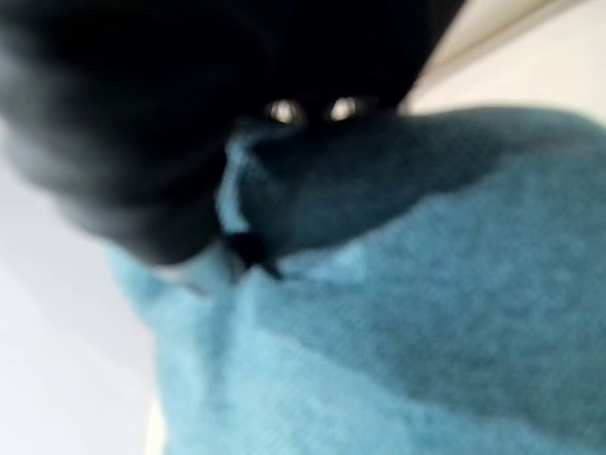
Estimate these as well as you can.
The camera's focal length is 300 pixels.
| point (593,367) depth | 71 millimeters |
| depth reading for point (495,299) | 79 millimeters |
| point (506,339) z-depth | 77 millimeters |
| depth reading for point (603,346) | 71 millimeters |
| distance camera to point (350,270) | 86 millimeters |
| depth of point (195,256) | 84 millimeters |
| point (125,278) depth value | 116 millimeters |
